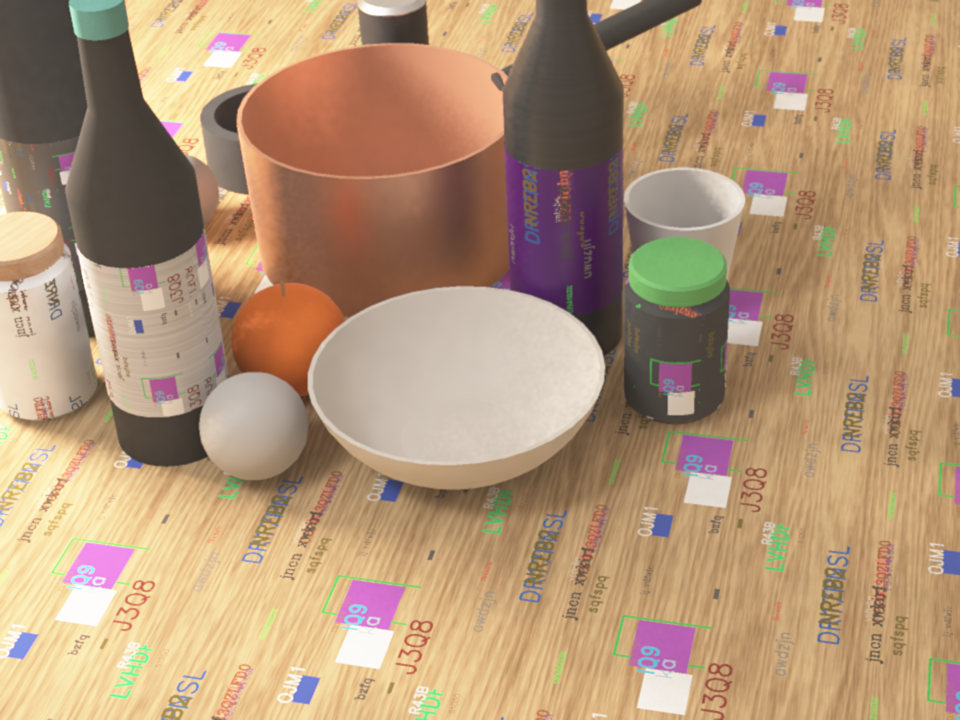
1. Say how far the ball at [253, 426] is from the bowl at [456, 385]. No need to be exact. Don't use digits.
Sixteen centimetres.
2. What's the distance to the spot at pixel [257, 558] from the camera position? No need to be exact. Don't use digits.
One hundred three centimetres.
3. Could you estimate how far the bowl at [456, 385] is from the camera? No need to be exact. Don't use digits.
One hundred fifteen centimetres.
